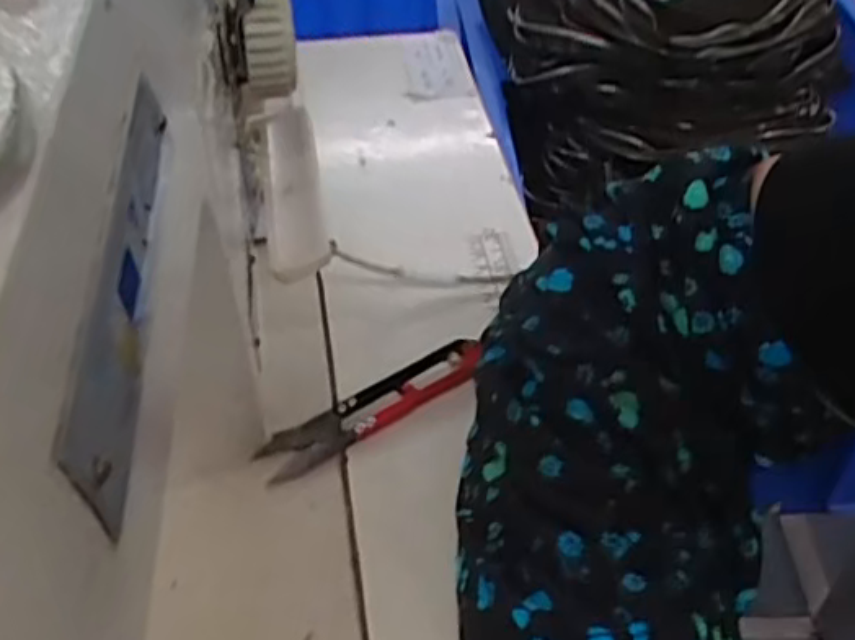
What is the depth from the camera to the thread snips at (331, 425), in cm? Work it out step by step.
Opposite edges: (254, 458), (479, 342)
True size across the view: about 10.6 cm
Size in the image = sqrt((479 - 254)^2 + (458 - 342)^2) = 253 px
Focal length: about 910 px
Depth = focal length * true size / size in the image = 910 * 10.6 / 253 = 38.1 cm
